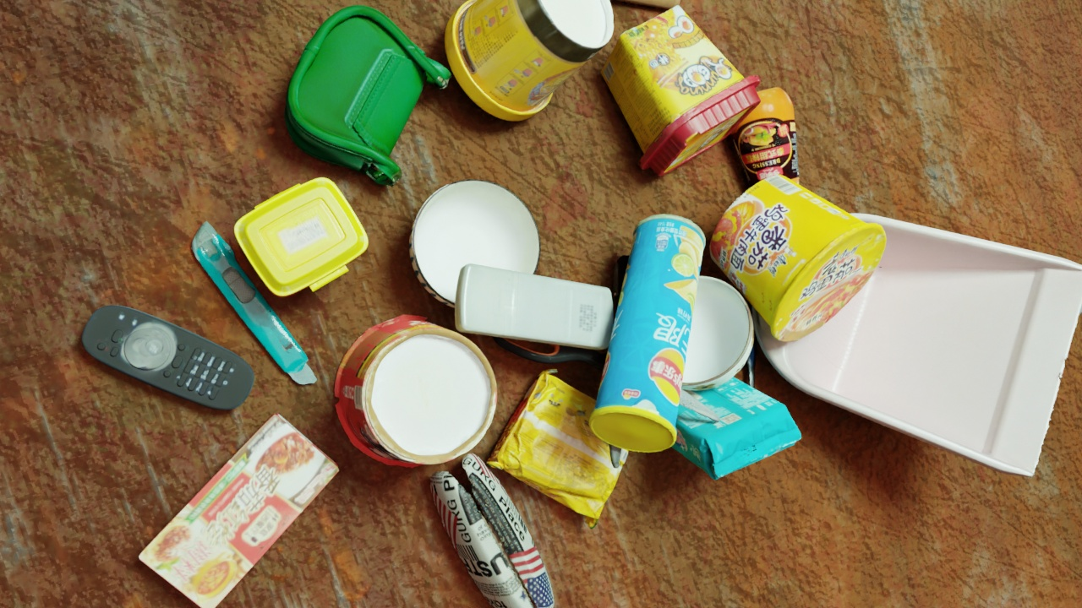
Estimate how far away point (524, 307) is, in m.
0.665
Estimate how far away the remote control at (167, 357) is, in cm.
64.2
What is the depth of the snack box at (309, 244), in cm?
65.4
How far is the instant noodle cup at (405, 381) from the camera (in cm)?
66.2
